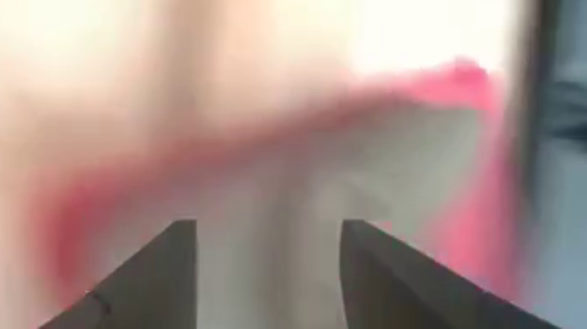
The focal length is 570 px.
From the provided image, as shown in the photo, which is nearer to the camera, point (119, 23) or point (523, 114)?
point (119, 23)

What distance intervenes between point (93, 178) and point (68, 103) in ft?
0.131

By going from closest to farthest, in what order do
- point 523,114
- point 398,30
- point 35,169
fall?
point 35,169, point 398,30, point 523,114

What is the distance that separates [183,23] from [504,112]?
0.852 feet

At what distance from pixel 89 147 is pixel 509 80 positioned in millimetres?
317

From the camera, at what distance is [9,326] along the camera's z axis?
265mm

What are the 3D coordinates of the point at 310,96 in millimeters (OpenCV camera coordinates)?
(9, -41, 346)

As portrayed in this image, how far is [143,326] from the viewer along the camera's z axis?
2.49 inches

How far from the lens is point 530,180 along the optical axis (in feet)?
1.506

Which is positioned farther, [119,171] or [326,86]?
[326,86]

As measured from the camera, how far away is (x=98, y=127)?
27.8 cm

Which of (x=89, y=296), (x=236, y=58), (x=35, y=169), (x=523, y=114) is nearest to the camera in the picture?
(x=89, y=296)

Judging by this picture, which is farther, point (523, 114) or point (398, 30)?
point (523, 114)

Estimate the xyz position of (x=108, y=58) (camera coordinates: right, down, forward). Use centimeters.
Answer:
(-9.4, -5.4, 27.8)

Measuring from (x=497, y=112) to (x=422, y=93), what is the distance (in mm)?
148

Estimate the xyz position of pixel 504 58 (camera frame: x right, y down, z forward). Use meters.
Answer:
(0.154, -0.079, 0.438)

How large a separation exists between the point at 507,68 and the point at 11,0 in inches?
13.73

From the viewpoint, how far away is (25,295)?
0.267m

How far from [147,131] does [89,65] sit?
4.5cm

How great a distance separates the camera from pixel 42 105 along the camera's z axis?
0.860ft

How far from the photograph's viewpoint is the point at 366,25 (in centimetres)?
36.5

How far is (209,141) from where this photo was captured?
31.3 cm

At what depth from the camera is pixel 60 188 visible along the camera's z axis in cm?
27.1
